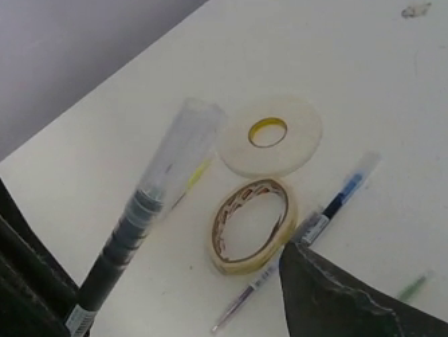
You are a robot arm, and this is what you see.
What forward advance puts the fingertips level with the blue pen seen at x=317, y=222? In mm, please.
about 206 mm
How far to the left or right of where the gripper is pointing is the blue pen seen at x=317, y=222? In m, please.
0.148 m right
